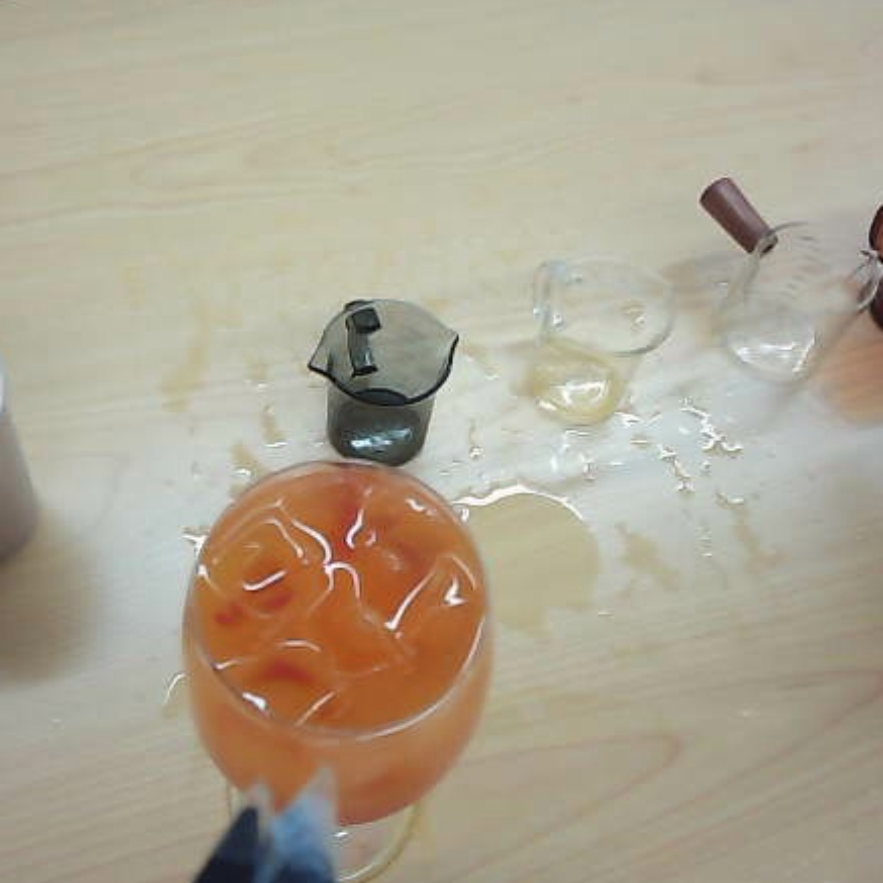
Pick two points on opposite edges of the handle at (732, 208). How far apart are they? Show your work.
True size ≈ 3.9 cm
Opposite edges: (709, 185), (760, 237)
Size in the image = √((760 - 709)² + (237 - 185)²) = 73 px
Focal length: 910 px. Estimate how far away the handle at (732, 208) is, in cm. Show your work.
Distance = focal length · true size / size in the image = 910 · 3.9 / 73 = 48.6 cm
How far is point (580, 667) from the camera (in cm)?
39.8
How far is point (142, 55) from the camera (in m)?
0.591
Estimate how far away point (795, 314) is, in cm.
50.6
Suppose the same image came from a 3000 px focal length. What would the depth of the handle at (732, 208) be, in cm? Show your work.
Distance = focal length · true size / size in the image = 3000 · 3.9 / 73 = 160.3 cm
